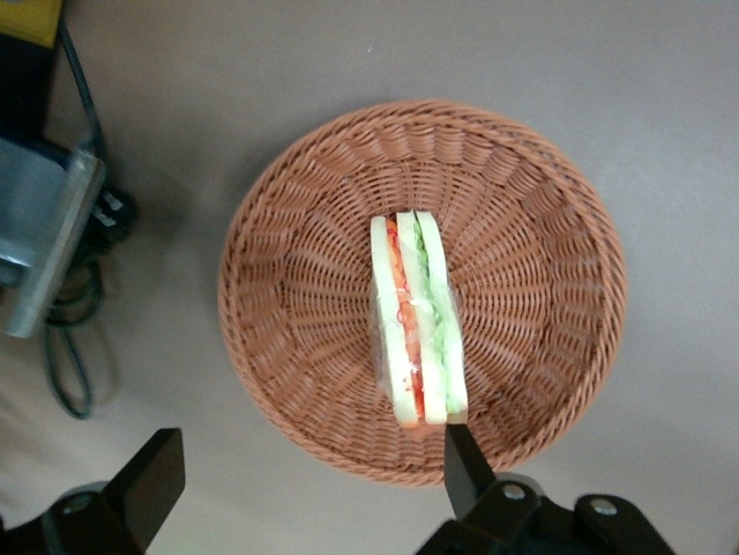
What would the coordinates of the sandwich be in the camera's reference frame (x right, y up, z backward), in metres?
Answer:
(0.029, -0.020, -0.288)
